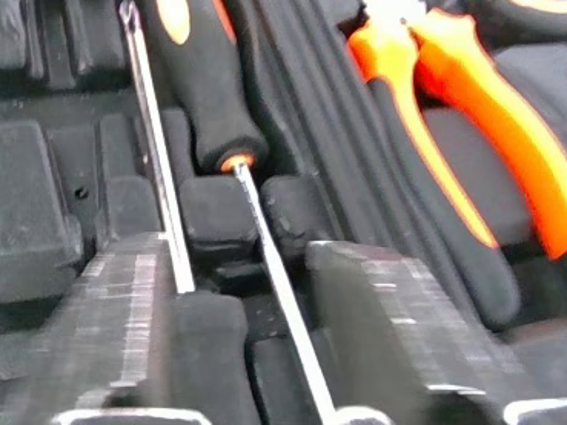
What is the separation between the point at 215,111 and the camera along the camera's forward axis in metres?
0.167

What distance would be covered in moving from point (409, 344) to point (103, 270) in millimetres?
46

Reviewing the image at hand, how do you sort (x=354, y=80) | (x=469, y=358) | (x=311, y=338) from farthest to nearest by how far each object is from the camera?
(x=354, y=80) → (x=311, y=338) → (x=469, y=358)

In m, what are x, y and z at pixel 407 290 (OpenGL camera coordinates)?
(0.017, -0.011, -0.085)

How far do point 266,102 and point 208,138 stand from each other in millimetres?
23

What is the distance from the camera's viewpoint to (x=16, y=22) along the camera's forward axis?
17.1cm

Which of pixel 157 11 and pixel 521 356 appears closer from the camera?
pixel 521 356

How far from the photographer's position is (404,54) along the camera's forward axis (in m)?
0.188

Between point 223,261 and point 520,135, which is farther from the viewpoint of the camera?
point 520,135

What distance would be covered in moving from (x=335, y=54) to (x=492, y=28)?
0.063m

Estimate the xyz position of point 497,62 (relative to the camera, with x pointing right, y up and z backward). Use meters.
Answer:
(0.065, 0.046, -0.199)

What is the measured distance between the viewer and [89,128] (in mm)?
165

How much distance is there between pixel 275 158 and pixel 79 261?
6.2 cm

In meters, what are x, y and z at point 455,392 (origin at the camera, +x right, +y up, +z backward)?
(0.019, -0.020, -0.070)

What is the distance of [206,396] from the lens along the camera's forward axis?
4.46 inches

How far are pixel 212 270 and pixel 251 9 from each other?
0.291ft

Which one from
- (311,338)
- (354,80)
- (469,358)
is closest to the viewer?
(469,358)

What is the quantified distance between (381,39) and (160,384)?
147 millimetres

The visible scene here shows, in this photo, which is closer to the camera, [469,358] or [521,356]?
[469,358]

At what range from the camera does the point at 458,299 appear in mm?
146

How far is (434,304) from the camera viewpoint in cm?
8.2

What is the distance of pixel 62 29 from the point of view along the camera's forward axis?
0.616 ft

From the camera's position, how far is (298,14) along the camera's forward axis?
190 millimetres
